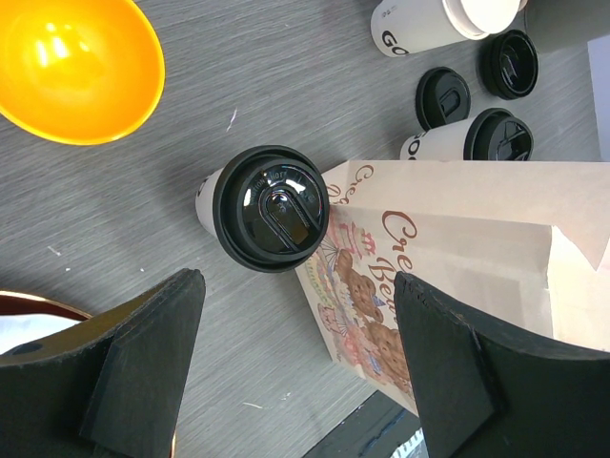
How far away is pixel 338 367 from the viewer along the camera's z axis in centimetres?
44.2

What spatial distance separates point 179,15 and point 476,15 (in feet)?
0.843

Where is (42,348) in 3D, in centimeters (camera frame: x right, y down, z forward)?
(-5.1, 2.3, 7.2)

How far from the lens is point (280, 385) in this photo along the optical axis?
0.410 m

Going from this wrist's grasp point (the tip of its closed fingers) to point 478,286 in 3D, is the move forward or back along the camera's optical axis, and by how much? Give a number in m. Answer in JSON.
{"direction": "forward", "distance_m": 0.042}

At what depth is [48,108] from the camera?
0.258 meters

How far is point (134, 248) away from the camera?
0.322 m

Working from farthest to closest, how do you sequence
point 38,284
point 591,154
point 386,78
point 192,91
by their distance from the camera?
point 591,154 → point 386,78 → point 192,91 → point 38,284

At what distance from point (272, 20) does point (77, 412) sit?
380 mm

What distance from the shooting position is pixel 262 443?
1.331 ft

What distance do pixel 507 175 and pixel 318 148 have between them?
211mm

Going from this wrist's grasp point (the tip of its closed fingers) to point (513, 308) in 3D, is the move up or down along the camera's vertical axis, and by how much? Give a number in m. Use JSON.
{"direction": "down", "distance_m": 0.019}

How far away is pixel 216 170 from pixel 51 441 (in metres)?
0.276

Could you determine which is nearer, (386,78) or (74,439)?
(74,439)

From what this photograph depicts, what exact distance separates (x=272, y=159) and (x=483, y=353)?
0.638 feet

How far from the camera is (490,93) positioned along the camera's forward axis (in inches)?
20.99

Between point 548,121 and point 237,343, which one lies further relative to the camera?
point 548,121

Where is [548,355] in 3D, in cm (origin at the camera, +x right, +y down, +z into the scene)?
(4.2, 2.1, 6.4)

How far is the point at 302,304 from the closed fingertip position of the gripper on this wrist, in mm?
272

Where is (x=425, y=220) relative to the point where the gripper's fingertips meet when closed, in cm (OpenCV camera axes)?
(7.1, -2.4, 6.1)

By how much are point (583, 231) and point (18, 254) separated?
37.1 centimetres

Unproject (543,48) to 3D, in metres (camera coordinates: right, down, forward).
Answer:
(0.370, -0.284, 0.576)

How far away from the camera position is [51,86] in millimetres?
265

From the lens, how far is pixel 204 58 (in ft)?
1.098

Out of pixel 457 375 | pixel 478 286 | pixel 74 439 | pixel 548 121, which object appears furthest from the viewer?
pixel 548 121

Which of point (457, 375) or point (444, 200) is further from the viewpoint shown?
point (444, 200)

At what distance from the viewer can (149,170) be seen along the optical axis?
0.321m
